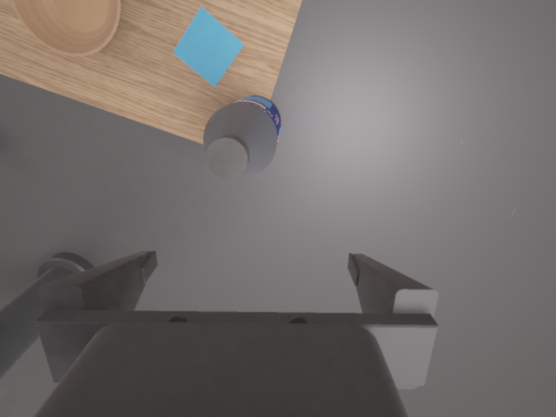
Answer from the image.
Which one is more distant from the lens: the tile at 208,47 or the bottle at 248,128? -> tile
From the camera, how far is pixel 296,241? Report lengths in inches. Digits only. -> 19
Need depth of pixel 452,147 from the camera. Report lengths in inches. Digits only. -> 16
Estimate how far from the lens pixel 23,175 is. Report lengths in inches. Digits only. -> 18
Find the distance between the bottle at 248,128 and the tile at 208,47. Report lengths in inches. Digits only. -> 8
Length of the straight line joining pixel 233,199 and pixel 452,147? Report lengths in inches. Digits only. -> 12
